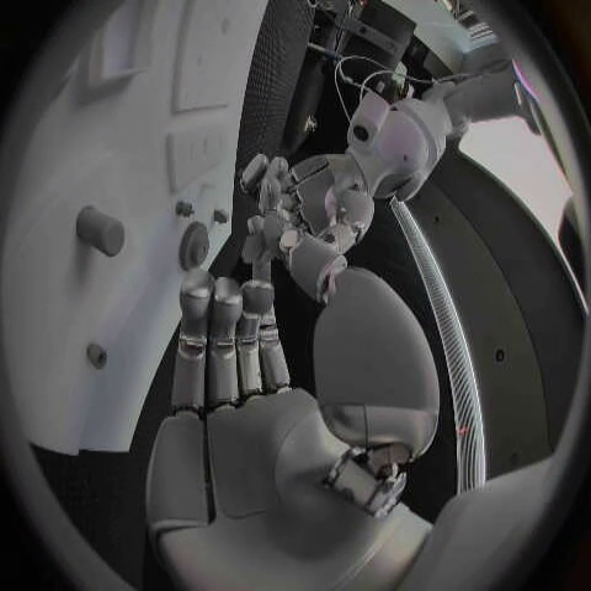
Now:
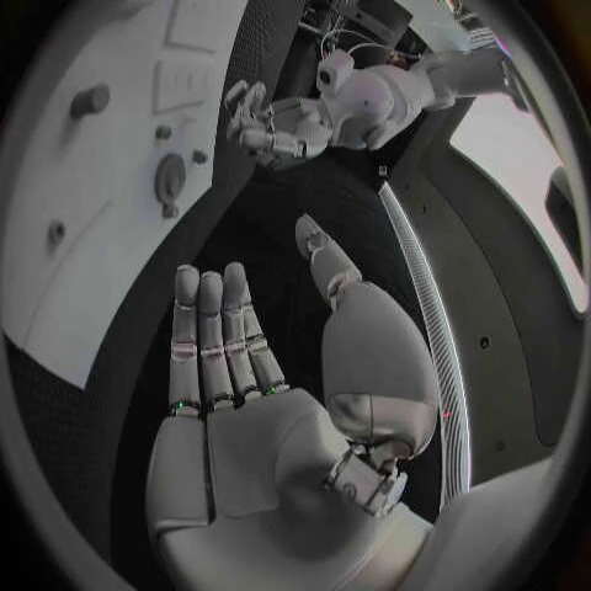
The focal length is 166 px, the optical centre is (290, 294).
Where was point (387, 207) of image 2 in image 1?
[399, 219]
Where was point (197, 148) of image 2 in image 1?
[217, 208]
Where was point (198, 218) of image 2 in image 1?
[220, 268]
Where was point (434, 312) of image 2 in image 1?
[451, 329]
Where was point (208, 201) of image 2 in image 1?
[229, 248]
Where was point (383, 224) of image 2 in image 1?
[397, 239]
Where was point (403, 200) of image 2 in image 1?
[415, 212]
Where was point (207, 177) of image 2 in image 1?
[227, 230]
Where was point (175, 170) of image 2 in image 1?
[199, 240]
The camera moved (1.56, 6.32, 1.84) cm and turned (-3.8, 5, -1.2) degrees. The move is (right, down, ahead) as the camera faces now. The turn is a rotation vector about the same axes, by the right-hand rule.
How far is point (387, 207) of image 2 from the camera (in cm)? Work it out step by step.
Match in image 1: (399, 219)
Lens distortion: too large to triangulate
Depth by eye: about 216.7 cm
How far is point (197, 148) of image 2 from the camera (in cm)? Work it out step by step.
Match in image 1: (217, 208)
Lens distortion: too large to triangulate
Depth by eye: about 22.1 cm
